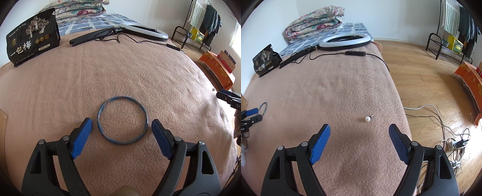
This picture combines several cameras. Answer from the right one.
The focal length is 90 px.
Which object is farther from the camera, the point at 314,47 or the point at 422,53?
the point at 422,53

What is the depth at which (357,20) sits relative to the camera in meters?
1.02

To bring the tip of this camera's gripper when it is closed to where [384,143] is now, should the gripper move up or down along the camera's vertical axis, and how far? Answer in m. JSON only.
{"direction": "down", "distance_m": 0.028}

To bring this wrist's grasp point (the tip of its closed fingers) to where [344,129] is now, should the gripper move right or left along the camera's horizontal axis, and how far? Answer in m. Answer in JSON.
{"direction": "left", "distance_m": 0.025}

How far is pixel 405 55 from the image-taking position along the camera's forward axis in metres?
0.94

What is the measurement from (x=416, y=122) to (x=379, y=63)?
0.41 m

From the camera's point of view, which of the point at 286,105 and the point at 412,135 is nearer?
the point at 286,105

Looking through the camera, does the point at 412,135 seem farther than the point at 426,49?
No

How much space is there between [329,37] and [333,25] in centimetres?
57.7

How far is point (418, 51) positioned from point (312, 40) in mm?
1377

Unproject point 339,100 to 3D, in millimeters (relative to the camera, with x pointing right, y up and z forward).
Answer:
(-37, 0, 173)

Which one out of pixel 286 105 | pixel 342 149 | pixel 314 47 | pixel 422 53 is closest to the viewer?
pixel 342 149

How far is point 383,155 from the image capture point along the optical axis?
0.370ft

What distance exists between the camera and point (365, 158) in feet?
0.36

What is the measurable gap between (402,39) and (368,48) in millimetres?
1442

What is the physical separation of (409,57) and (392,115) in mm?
1070

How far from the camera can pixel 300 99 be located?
0.18 meters

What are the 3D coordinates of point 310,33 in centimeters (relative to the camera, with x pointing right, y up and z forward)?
(-56.4, 76.6, 75.1)

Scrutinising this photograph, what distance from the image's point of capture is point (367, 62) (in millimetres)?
251

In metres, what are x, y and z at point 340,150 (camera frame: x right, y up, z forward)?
(-0.028, -0.073, 0.121)

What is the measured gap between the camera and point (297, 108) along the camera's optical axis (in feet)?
0.55

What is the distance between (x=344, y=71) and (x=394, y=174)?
241 mm

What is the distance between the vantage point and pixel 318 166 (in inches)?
4.05

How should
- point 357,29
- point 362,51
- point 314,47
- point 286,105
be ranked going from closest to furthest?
point 286,105, point 362,51, point 314,47, point 357,29

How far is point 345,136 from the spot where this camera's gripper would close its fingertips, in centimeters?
3.0

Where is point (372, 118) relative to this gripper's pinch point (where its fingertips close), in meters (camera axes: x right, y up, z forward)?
(0.020, 0.008, 0.019)

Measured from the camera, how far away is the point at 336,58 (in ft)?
0.92
